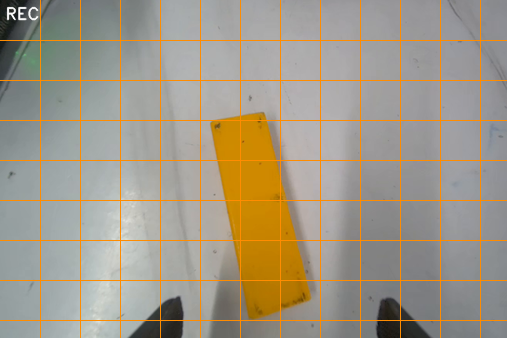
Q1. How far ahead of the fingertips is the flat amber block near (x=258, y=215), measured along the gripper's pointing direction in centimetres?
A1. About 3.6 cm

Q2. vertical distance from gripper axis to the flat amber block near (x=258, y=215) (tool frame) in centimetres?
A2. Up: 1.4 cm

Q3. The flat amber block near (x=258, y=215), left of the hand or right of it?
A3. Left

